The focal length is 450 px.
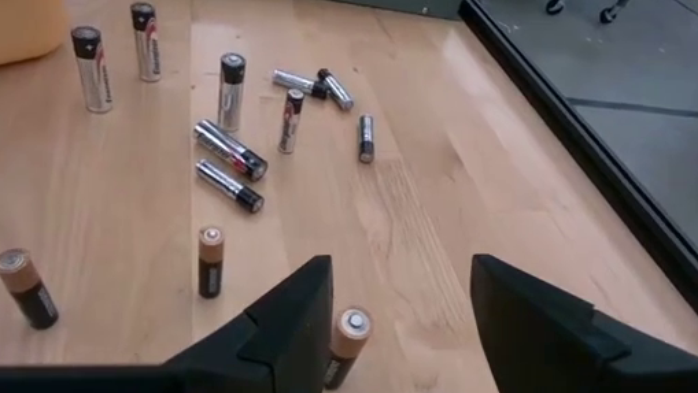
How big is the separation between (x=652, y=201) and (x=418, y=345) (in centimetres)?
22.2

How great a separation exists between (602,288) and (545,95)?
0.199m

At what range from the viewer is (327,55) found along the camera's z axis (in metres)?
0.386

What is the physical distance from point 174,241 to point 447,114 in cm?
24.0

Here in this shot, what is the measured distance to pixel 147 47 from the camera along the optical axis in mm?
287

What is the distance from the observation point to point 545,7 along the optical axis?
329.2cm

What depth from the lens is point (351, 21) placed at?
0.446 m

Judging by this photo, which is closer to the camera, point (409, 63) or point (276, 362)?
point (276, 362)

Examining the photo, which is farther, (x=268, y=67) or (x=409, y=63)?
(x=409, y=63)

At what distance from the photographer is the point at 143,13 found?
27.2cm

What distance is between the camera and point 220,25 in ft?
1.242

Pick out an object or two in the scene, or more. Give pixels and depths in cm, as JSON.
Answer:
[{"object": "copper-topped dark battery", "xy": [347, 340], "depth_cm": 16.0}]

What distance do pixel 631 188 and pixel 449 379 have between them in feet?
0.730

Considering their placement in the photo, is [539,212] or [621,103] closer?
[539,212]

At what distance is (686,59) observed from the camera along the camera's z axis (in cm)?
328.9

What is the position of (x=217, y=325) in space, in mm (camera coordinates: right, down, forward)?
(-58, 57, 199)

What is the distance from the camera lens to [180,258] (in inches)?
8.56

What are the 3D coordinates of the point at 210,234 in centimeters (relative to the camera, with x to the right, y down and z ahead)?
(-5.6, 1.6, 18.2)
